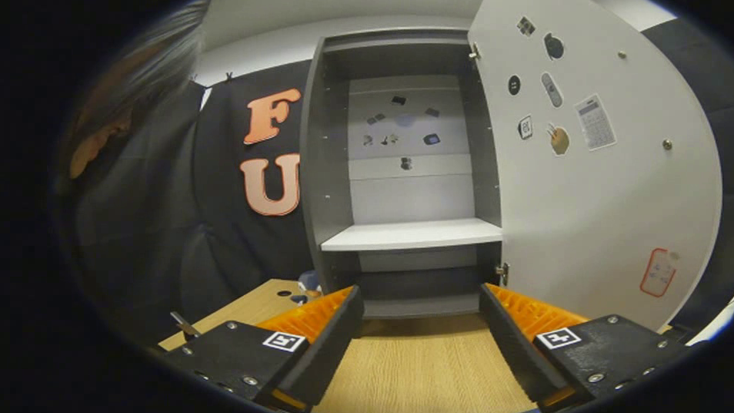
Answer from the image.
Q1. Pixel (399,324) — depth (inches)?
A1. Maybe 10.2 in.

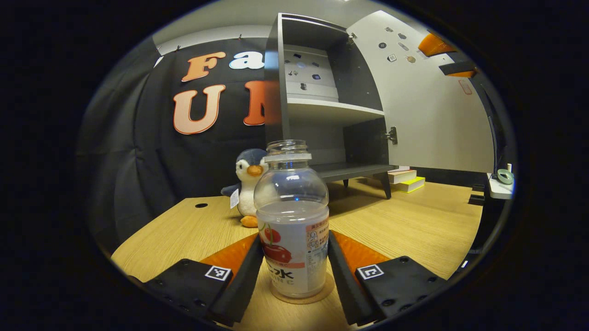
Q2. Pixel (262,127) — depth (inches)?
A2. Maybe 27.4 in.

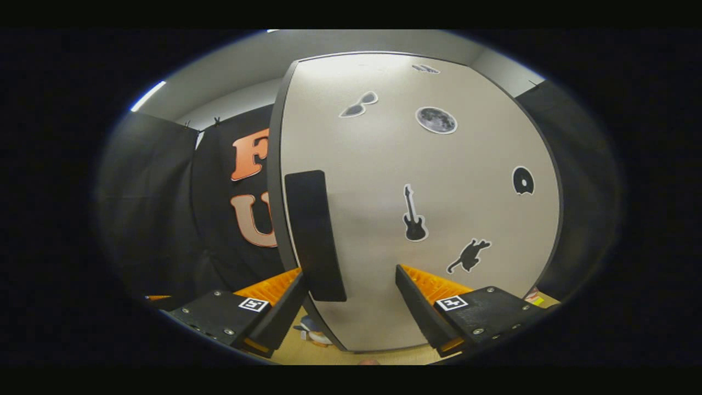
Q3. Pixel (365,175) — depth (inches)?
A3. Maybe 6.6 in.

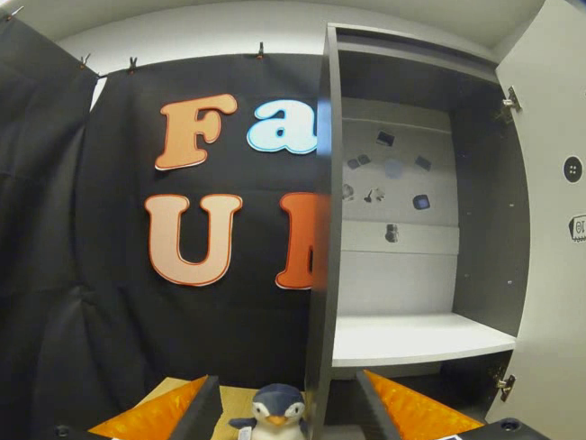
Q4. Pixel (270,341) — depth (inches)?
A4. Maybe 30.2 in.

